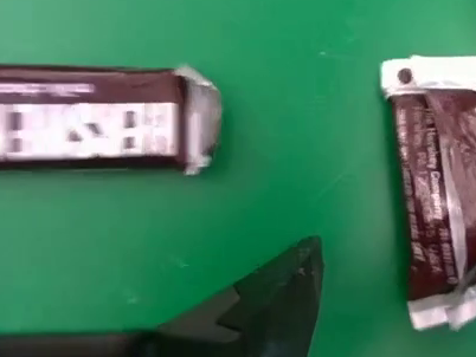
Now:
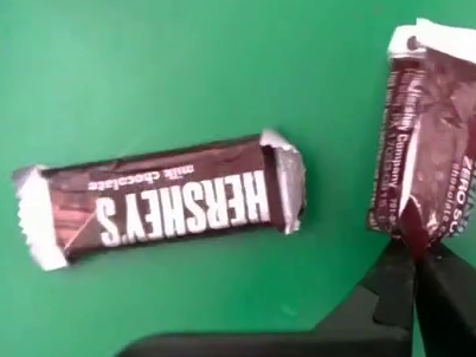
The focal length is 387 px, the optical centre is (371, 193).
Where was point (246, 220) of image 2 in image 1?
[143, 153]
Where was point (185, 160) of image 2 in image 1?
[80, 77]
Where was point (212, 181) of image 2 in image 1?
[110, 105]
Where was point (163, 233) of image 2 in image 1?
[35, 154]
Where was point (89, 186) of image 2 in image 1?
out of view
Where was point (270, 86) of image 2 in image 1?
[193, 26]
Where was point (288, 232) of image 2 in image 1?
[189, 172]
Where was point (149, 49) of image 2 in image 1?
out of view
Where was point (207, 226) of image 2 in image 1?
[94, 153]
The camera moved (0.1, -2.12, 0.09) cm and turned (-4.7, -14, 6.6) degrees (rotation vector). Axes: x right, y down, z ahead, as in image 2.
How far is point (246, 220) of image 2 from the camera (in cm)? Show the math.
Same point in image 1: (143, 153)
Lens distortion: small
With the camera's turn undone = (143, 153) rotated by (4.7, 14, -6.6) degrees = (250, 145)
Shift in y = 145 - 220 = -75 px
Pixels from centre = 145 - 193 = -48 px
Depth = (focal length × move down - pixels from centre × move ahead) / shift = (387 × (-2.12) - (-48) × 0.09) / (-75) = (-820.44 - (-4.32)) / (-75) = -816.12 / (-75) = 10.9 cm
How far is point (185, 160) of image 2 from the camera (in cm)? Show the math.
Same point in image 1: (80, 77)
Lens distortion: small
With the camera's turn undone = (80, 77) rotated by (4.7, 14, -6.6) degrees = (191, 86)
Shift in y = 86 - 160 = -74 px
Pixels from centre = 86 - 193 = -107 px
Depth = (focal length × move down - pixels from centre × move ahead) / shift = (387 × (-2.12) - (-107) × 0.09) / (-74) = (-820.44 - (-9.63)) / (-74) = -810.81 / (-74) = 11.0 cm
